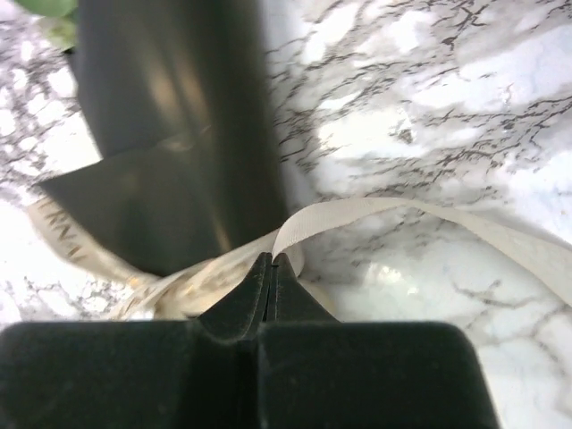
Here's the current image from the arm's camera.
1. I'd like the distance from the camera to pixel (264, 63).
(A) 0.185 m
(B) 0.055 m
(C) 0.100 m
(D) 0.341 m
A
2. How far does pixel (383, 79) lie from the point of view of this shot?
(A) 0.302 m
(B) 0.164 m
B
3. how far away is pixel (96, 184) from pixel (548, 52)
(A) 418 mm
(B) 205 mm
B
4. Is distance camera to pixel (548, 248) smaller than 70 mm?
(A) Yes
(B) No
B
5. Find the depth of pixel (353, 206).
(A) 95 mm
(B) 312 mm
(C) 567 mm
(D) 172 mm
D
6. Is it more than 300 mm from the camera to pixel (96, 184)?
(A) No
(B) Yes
A
